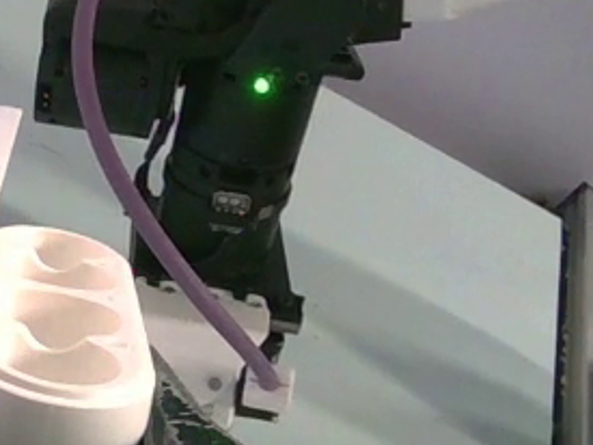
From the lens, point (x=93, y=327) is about 0.108 m away.
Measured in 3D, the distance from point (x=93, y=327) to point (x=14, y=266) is 0.015 m.
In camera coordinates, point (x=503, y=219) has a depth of 0.826 m.
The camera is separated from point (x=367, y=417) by 0.604 m.
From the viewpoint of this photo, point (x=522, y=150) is 0.907 m away.
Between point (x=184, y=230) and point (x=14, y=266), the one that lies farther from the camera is point (x=184, y=230).
